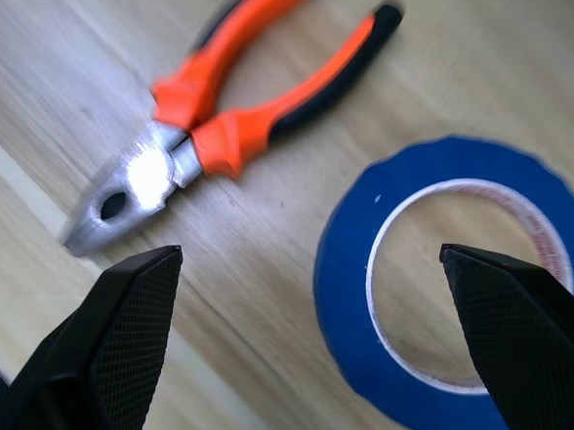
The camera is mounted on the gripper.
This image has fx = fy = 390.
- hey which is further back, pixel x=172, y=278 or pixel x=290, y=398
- Pixel x=290, y=398
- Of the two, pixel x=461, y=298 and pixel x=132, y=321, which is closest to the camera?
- Pixel x=132, y=321
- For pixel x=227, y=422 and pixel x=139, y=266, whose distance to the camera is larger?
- Pixel x=227, y=422
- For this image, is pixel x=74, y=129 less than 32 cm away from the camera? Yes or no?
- Yes
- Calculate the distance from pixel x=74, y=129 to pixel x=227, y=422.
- 13.2 cm
